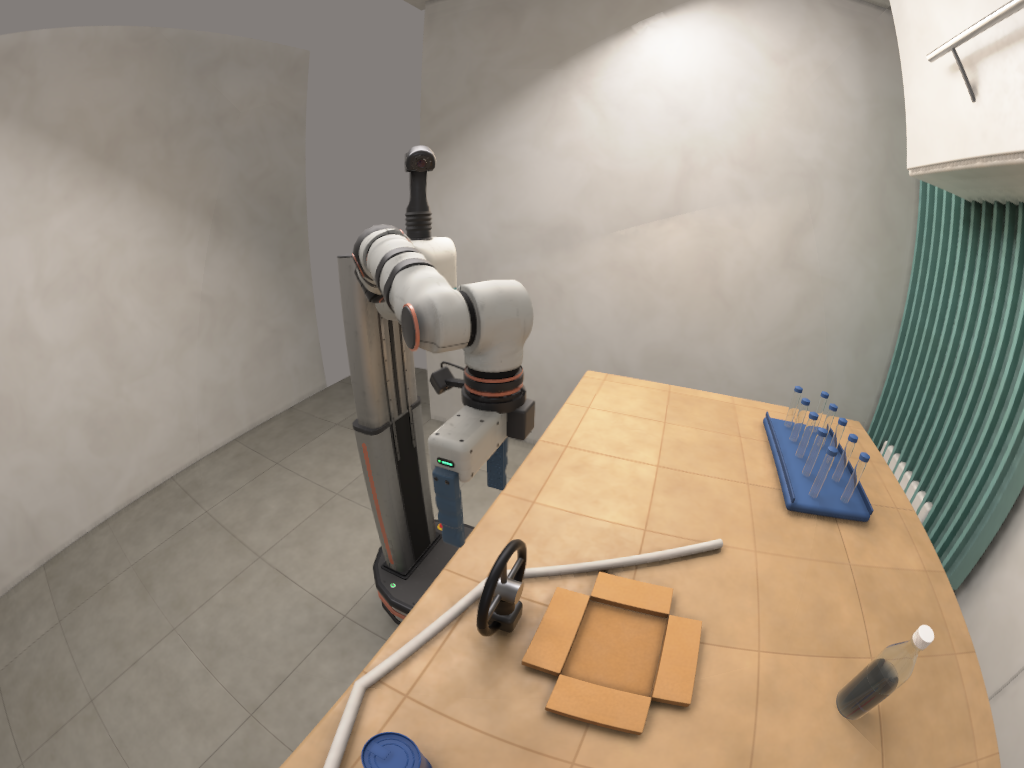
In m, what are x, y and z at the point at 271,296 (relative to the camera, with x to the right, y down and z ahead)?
(-1.840, -0.670, 2.646)

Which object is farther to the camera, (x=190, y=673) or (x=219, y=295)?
(x=219, y=295)

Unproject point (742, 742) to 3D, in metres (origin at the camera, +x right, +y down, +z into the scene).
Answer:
(0.322, 0.501, 0.333)

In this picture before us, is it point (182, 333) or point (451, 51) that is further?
point (182, 333)

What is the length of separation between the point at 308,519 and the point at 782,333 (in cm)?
267.6

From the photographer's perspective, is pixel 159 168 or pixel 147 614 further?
pixel 159 168

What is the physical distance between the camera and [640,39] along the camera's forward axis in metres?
1.440

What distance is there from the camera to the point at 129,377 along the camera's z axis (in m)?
1.667

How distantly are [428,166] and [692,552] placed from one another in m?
0.976

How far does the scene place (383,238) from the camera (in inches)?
17.70

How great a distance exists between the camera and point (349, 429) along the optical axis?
2743 mm

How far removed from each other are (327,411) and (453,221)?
70.54 inches

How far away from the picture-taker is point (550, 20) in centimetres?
155.1

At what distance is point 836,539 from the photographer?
66.5 cm

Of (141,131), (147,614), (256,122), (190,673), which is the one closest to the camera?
(190,673)

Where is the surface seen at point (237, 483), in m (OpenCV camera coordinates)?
(-1.726, 0.626, 2.064)

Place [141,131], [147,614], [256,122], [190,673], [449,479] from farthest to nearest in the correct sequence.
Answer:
[256,122]
[141,131]
[147,614]
[190,673]
[449,479]

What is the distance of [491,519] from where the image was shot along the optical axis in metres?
0.806

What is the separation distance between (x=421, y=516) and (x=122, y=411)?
2.106 meters

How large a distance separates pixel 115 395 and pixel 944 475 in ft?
13.804

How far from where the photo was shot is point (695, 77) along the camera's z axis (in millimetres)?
1429

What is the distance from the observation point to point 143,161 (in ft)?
4.598

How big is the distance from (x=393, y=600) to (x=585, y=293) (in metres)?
1.738
